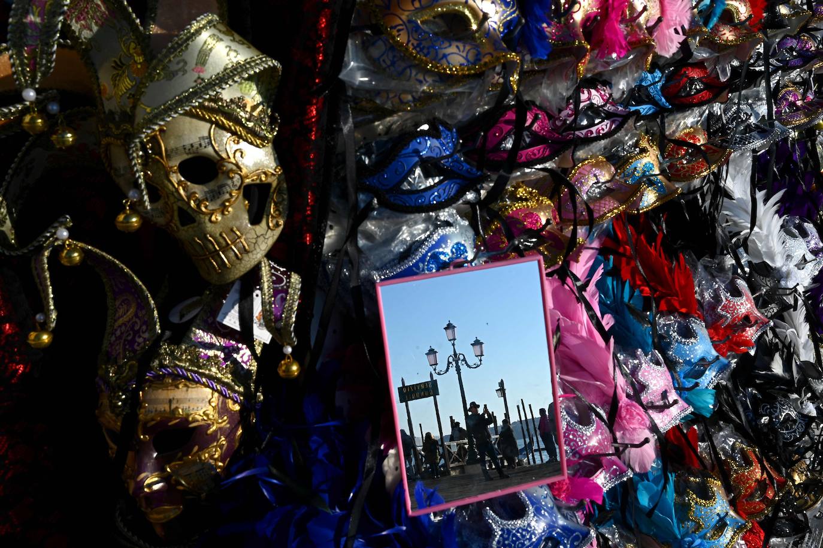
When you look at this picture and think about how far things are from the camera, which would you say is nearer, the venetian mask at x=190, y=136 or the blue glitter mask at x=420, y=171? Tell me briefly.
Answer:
The nearer one is the venetian mask.
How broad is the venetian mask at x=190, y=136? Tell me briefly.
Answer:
0.7 ft or so.
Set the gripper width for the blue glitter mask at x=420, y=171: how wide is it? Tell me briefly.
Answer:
About 0.5 ft, judging by the image.
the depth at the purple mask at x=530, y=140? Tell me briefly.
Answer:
5.0 ft, roughly.
